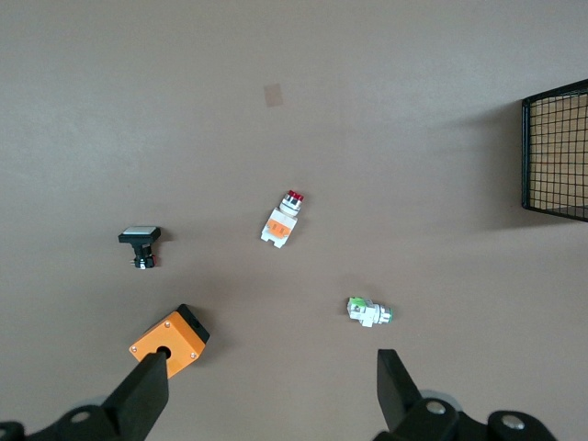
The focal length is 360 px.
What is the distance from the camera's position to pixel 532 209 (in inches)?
19.89

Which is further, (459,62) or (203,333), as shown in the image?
(203,333)

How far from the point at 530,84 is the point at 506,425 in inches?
21.08

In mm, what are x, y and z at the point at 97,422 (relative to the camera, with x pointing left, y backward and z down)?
(57, -101, 56)

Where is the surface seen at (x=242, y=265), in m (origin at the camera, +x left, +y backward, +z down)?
(0.084, -0.547, 0.064)

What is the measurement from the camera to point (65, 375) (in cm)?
59.0

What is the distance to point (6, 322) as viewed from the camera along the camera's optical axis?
0.573 meters

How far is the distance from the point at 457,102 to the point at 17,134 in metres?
0.634

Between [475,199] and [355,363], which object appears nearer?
[475,199]

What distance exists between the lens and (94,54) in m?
0.492

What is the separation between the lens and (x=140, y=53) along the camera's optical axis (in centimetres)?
49.0

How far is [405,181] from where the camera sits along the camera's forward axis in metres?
0.516

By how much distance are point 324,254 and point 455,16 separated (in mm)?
371

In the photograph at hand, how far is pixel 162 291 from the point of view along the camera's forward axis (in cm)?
55.9

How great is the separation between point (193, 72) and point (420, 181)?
0.357 meters

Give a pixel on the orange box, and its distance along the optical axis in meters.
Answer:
(168, 342), 0.504 meters

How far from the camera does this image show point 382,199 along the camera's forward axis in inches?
20.56

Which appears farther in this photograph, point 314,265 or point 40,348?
point 40,348
